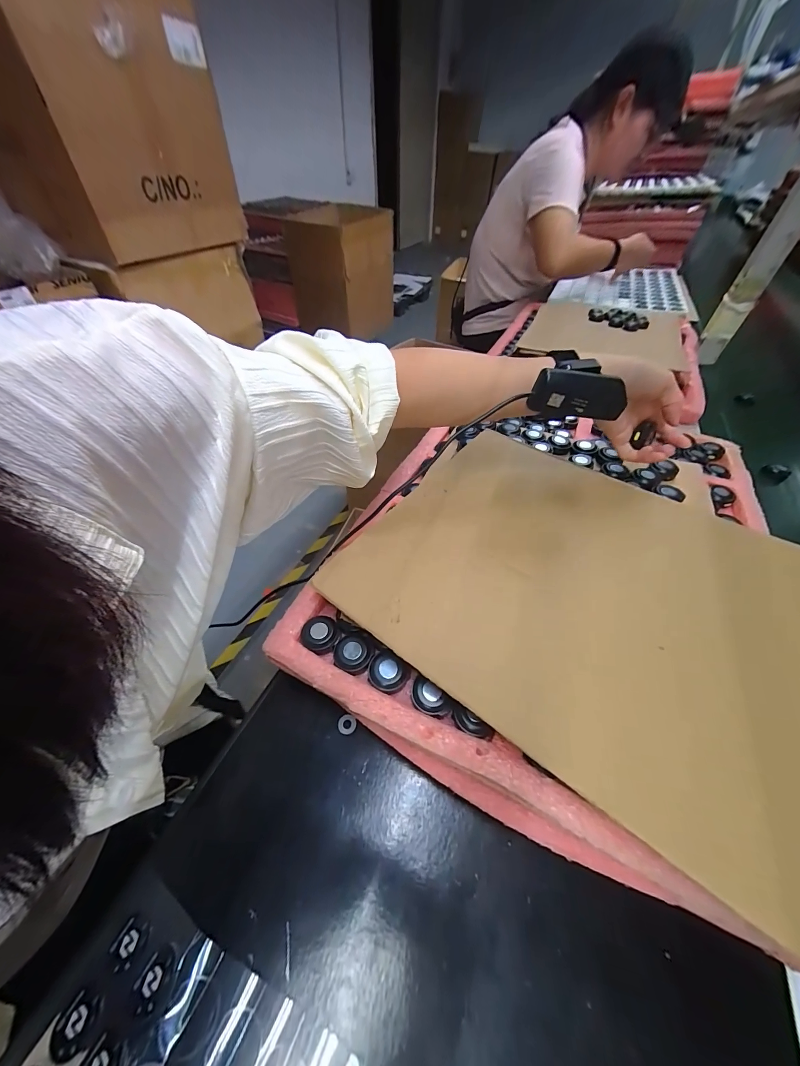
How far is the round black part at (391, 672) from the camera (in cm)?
25.8
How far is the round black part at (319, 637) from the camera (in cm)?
27.7
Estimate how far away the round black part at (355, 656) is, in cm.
26.8
